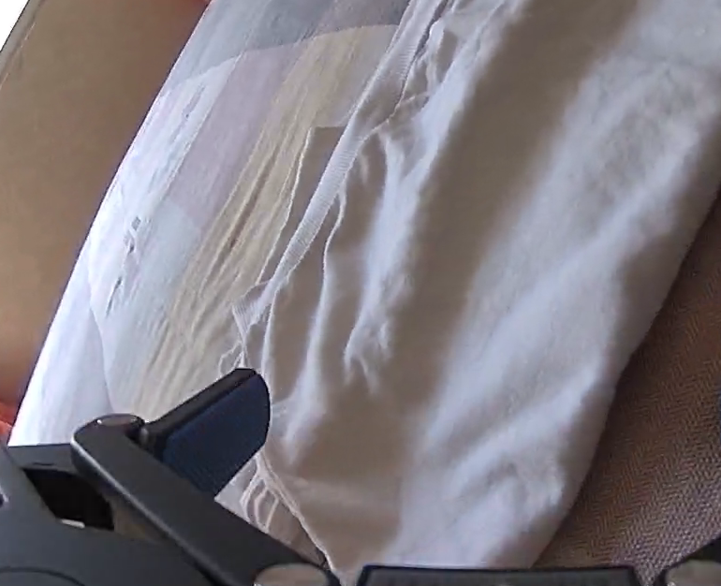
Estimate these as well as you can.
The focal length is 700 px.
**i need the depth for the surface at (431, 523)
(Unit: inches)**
about 8.1 in

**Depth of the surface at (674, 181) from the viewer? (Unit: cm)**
about 16.8 cm

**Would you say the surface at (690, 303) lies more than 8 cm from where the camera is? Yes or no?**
yes

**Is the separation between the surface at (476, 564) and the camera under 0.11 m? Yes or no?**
no

